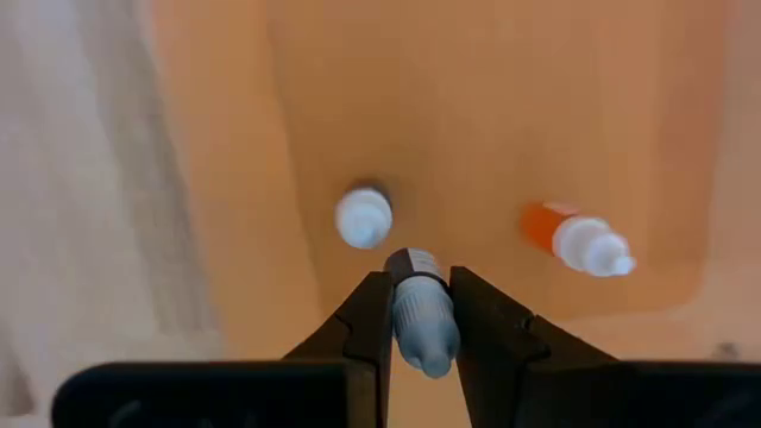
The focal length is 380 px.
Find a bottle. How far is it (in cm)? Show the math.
Position in the image: (572, 235)
Opposite edges: (568, 265), (587, 216)
Size in the image = √((587 - 568)² + (265 - 216)²) = 53 px
Actual size ≈ 1.6 cm
Distance = focal length × actual size / size in the image = 380 × 1.6 / 53 = 11.5 cm
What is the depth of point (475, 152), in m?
0.147
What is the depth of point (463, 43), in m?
0.137
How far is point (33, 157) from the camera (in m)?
0.148
